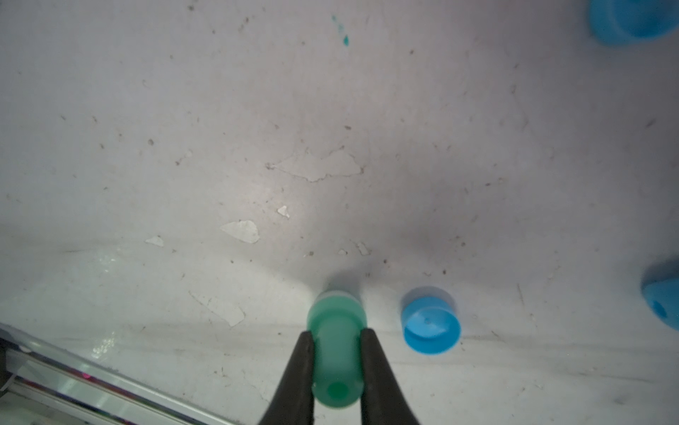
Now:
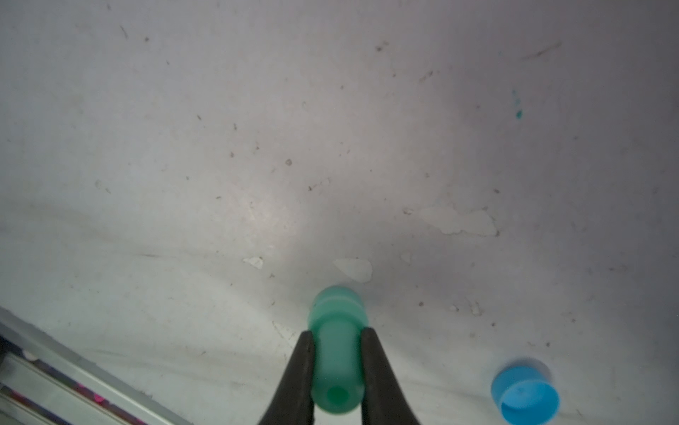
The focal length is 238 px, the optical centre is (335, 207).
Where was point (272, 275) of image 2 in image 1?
[174, 250]
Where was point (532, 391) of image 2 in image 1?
[437, 319]
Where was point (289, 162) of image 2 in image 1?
[150, 141]
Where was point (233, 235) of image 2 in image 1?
[129, 219]
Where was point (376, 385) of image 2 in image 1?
on the gripper
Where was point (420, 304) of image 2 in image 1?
[311, 253]
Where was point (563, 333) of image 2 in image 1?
[456, 258]
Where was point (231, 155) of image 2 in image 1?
[102, 147]
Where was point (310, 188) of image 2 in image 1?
[177, 163]
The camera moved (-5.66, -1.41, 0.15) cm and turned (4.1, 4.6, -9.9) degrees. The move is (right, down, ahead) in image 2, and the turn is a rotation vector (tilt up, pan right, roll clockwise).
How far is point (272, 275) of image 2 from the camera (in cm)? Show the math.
Same point in image 1: (174, 250)
Lens distortion: small
With the camera's turn undone = (174, 250) rotated by (-4.1, -4.6, 9.9) degrees = (135, 239)
Shift in x = 135 − 272 = -137 px
Pixels from centre = 135 − 335 = -200 px
Depth = (focal length × move right − pixels from centre × move ahead) ÷ shift = (238 × (-5.66) − (-200) × 0.15) ÷ (-137) = (-1347.08 − (-30)) ÷ (-137) = -1317.08 ÷ (-137) = 9.6 cm
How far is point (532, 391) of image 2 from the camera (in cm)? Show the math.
Same point in image 1: (437, 319)
Lens distortion: small, but non-square pixels can throw off triangulation
Depth ≈ 10.1 cm
